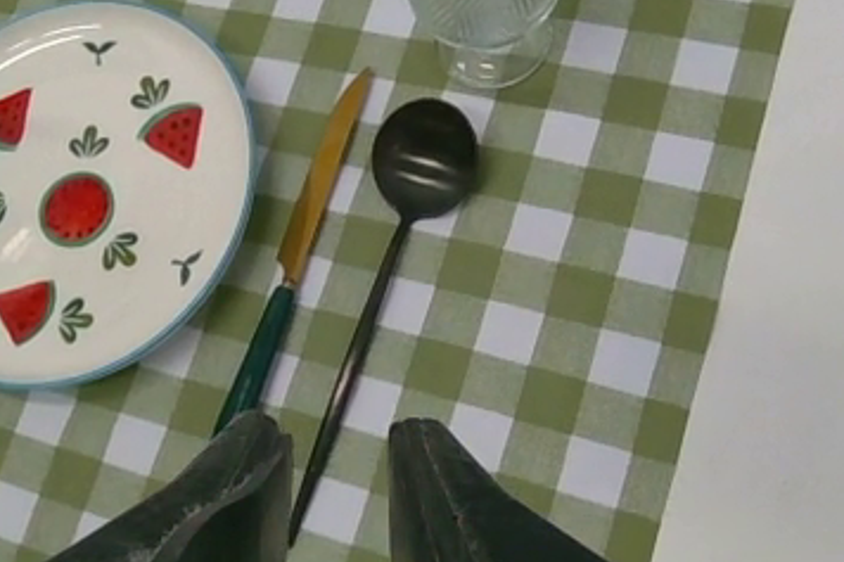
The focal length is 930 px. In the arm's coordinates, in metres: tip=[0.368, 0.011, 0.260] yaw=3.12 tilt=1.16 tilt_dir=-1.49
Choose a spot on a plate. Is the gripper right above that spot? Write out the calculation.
Plate: at (65, 190)
Where the gripper would land: (476, 524)
Offset right in the picture ≈ -0.201 m
Offset up in the picture ≈ 0.165 m
Picture right, in the arm's axes = (cos(yaw), sin(yaw)) = (cos(3.12), sin(3.12)) = (-1.000, 0.022)
Picture up, in the arm's axes = (-sin(yaw), cos(yaw)) = (-0.022, -1.000)
Move = offset right * picture right + offset up * picture up = -0.201 * (-1.000, 0.022) + 0.165 * (-0.022, -1.000) = (0.197, -0.169) m
Goal = tip + move = (0.368, 0.011) + (0.197, -0.169) = (0.565, -0.158) m
Distance to move = sqrt(0.197^2 + (-0.169)^2) = 0.260 m
Lined up (within 0.02 m)? 0.260 >= 0.02, so no
